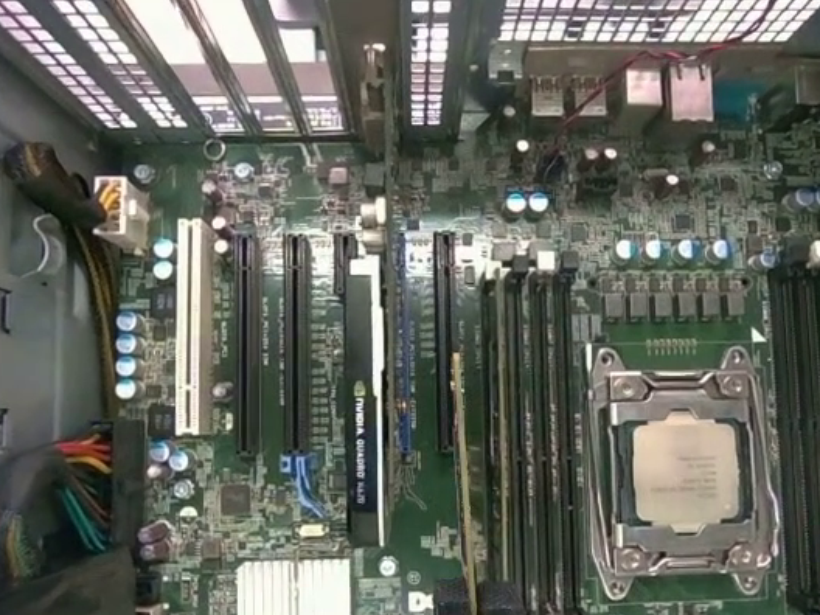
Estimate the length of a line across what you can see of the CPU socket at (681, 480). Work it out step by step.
Real span ≈ 8.3 cm
Endpoints: (677, 370), (685, 573)
Span in the image = √((685 − 677)² + (573 − 370)²) = 203 px
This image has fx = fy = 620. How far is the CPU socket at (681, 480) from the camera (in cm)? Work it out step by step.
Depth = focal length × real span / span in the image = 620 × 8.3 / 203 = 25.3 cm
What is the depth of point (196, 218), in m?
0.256
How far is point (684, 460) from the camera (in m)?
0.249
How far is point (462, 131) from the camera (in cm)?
26.3
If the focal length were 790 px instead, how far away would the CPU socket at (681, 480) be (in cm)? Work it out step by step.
Depth = focal length × real span / span in the image = 790 × 8.3 / 203 = 32.3 cm
